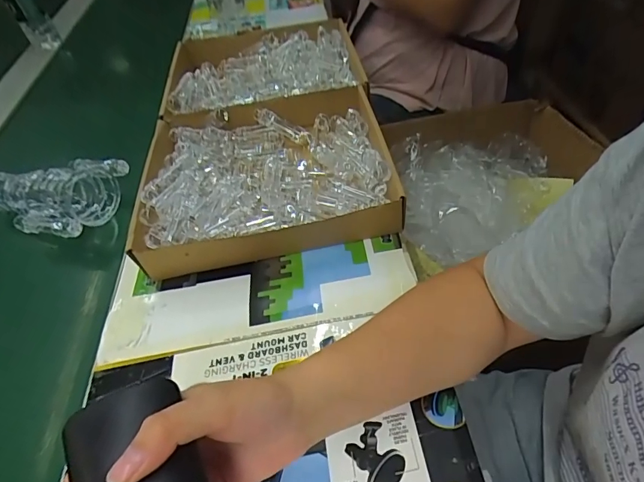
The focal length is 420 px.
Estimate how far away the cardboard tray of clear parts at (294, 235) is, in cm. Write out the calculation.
Edge pixels: (126, 239), (401, 183)
True size ≈ 37.6 cm
Size in pixels = √((401 - 126)² + (239 - 183)²) = 281 px
Distance from the camera = focal length × true size / size in pixels = 420 × 37.6 / 281 = 56.2 cm
